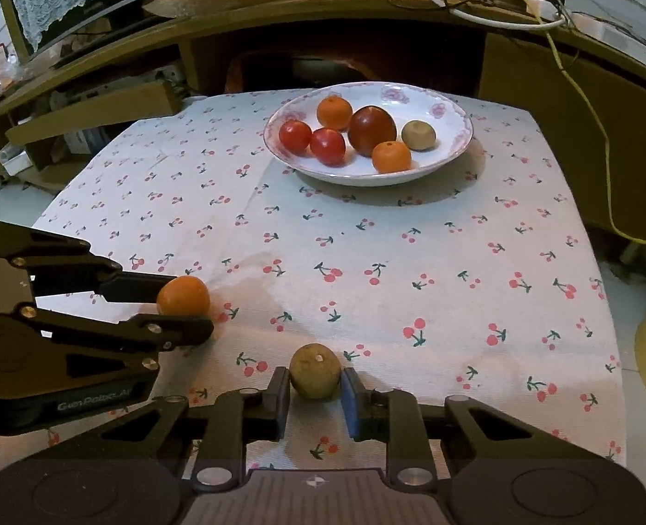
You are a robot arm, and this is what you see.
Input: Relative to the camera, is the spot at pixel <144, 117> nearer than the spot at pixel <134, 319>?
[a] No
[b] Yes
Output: [a] No
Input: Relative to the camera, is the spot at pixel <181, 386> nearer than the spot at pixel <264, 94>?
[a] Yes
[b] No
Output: [a] Yes
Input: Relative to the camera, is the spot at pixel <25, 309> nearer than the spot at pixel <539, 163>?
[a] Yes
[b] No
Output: [a] Yes
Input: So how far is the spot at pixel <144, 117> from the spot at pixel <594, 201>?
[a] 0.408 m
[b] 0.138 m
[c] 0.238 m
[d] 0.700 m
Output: [d] 0.700 m
